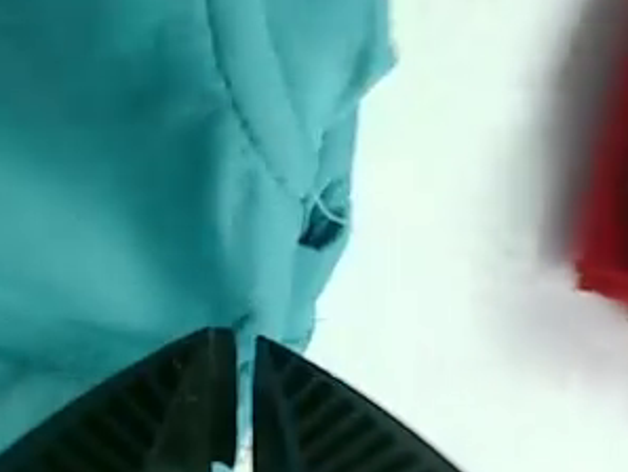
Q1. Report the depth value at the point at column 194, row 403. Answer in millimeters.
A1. 122 millimetres

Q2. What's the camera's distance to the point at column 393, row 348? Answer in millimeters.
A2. 183 millimetres

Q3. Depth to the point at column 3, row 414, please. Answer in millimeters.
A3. 168 millimetres

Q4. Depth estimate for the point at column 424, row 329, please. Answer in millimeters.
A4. 183 millimetres

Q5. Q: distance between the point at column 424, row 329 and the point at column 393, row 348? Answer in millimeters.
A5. 7 millimetres

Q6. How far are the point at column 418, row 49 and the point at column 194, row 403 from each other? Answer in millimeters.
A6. 82 millimetres

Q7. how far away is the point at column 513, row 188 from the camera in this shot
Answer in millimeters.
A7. 179 millimetres

